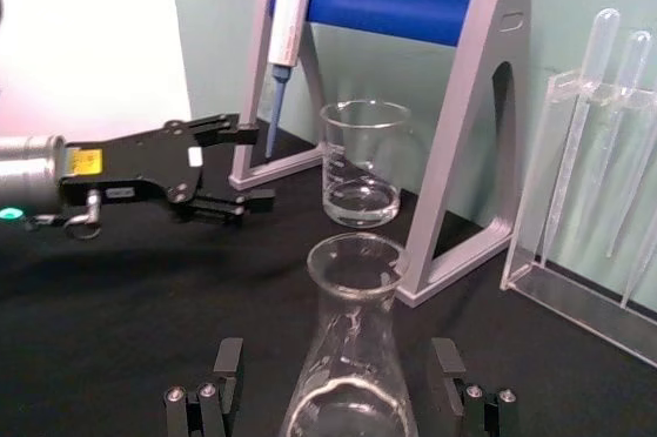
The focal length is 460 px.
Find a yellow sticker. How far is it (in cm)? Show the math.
Pixel: (85, 159)
Edge pixels: (71, 162), (101, 162)
Apparent span = 101 - 71 = 30 px
Actual span: about 2.1 cm
Distance = focal length * actual span / apparent span = 460 * 2.1 / 30 = 32.2 cm
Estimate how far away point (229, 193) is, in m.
0.570
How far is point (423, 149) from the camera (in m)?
0.540
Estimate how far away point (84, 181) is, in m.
0.317
